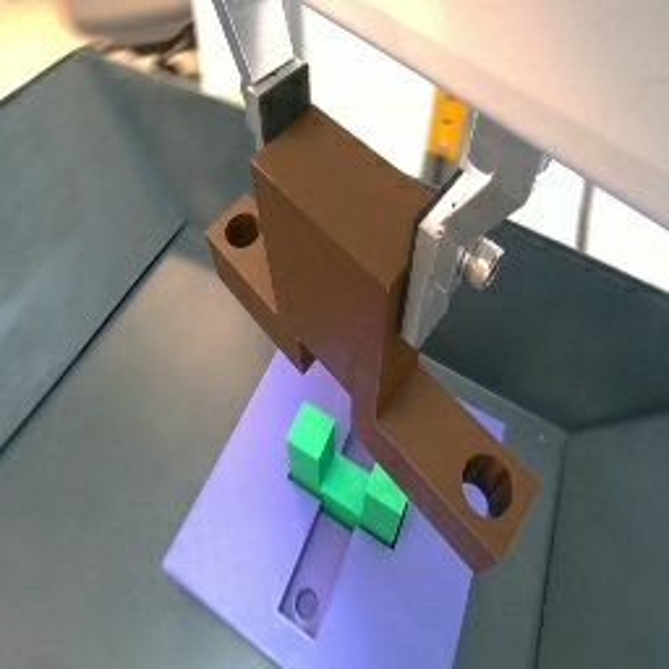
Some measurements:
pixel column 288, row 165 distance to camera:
138 millimetres
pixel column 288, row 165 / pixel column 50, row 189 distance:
471 millimetres
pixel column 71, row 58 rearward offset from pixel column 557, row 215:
85 millimetres
